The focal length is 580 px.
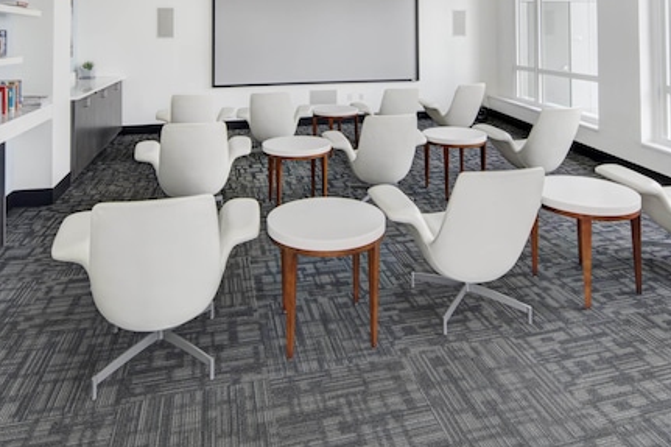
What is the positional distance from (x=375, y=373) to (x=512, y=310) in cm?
96

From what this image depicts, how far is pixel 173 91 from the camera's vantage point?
30.3 feet

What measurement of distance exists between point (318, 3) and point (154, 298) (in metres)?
8.05

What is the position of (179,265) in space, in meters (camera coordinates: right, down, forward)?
(-0.60, 0.16, 2.30)

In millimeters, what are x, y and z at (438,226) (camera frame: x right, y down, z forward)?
(546, 15, 3081)

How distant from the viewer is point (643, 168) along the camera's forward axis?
19.8 ft

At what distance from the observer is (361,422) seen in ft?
7.25

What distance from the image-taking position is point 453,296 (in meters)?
3.29

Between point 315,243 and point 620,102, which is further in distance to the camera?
point 620,102

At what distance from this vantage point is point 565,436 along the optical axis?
2093 mm

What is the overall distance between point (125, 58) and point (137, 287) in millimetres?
7679

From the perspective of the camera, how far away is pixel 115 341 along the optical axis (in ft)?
9.40

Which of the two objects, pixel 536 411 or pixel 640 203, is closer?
pixel 536 411

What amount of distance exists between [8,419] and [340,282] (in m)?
1.83

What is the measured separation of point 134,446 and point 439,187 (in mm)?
4252

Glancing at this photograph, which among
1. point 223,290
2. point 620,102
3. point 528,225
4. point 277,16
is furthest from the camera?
point 277,16

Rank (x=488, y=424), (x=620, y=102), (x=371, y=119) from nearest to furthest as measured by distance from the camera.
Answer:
(x=488, y=424), (x=371, y=119), (x=620, y=102)

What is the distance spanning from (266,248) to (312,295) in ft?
3.09

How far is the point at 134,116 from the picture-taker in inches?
363

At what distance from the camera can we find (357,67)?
9.75 meters

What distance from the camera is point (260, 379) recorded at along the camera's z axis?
251 centimetres

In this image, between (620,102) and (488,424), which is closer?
(488,424)

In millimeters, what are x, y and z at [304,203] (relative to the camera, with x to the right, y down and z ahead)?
(-164, -110, 3116)
